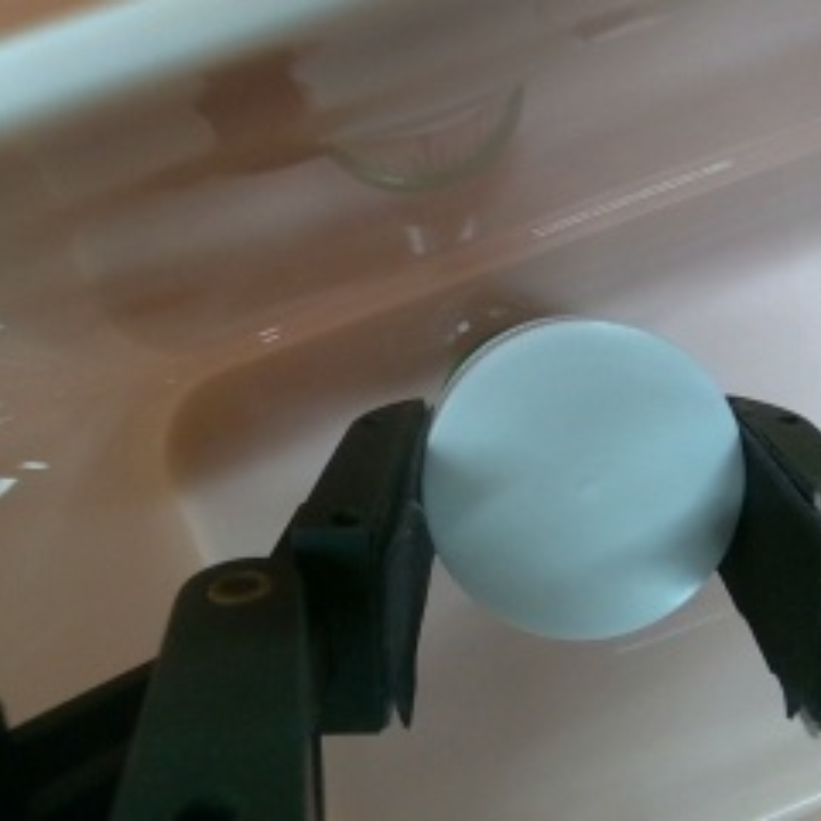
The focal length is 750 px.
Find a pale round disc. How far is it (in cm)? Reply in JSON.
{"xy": [586, 456], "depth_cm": 9.0}
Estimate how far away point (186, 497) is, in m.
0.15
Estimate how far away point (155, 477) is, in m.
0.15
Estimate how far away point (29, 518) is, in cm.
15.2
